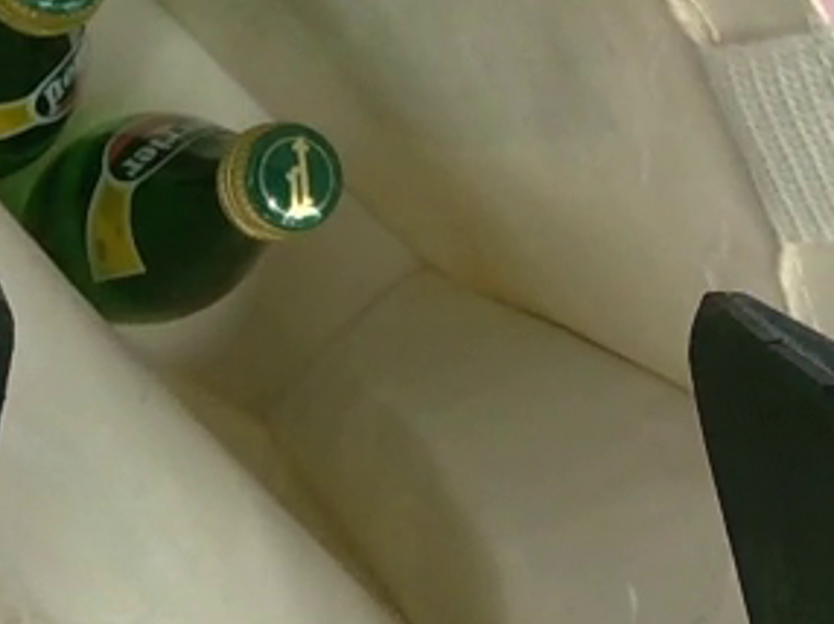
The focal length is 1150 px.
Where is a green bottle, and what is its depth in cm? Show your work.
Location: (156, 211)
Opposite edges: (131, 121), (243, 274)
Span in pixels = sqrt((243 - 131)^2 + (274 - 121)^2) = 190 px
True span: about 5.5 cm
Depth = focal length * true span / span in pixels = 1150 * 5.5 / 190 = 33.3 cm
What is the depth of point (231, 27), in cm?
42.7
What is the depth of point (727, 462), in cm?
13.8
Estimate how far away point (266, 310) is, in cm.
44.3
